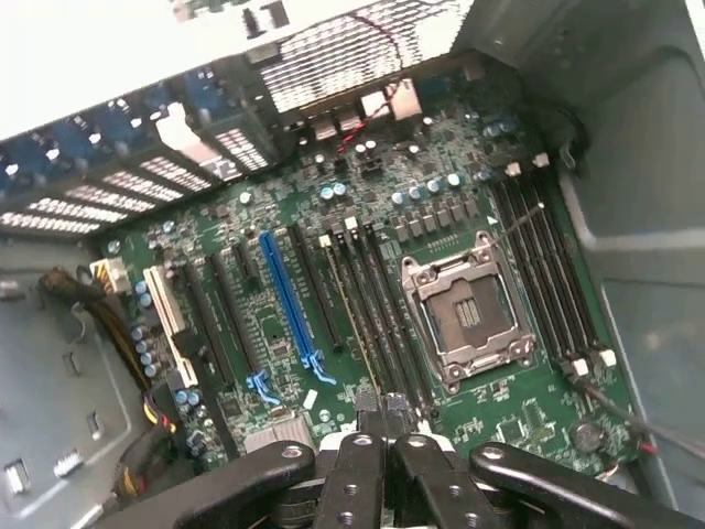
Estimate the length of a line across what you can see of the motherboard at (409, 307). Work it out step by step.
Real span ≈ 30.7 cm
Edge pixels: (170, 388), (577, 251)
Span in the image = √((577 − 170)² + (388 − 251)²) = 429 px
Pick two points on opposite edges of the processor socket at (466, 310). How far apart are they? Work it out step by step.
Real span ≈ 8.3 cm
Edge pixels: (447, 258), (488, 368)
Span in the image = √((488 − 447)² + (368 − 258)²) = 117 px
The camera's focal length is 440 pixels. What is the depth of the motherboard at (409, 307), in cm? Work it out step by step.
Distance = focal length × real span ÷ span in the image = 440 × 30.7 ÷ 429 = 31.5 cm
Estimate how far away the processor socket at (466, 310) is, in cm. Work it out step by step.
Distance = focal length × real span ÷ span in the image = 440 × 8.3 ÷ 117 = 31.2 cm
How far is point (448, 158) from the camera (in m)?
0.31
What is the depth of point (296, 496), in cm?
9.5
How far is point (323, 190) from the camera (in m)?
0.30
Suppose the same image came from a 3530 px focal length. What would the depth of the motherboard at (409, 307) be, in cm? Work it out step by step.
Distance = focal length × real span ÷ span in the image = 3530 × 30.7 ÷ 429 = 252.6 cm
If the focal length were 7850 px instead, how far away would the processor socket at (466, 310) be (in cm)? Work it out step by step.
Distance = focal length × real span ÷ span in the image = 7850 × 8.3 ÷ 117 = 556.9 cm
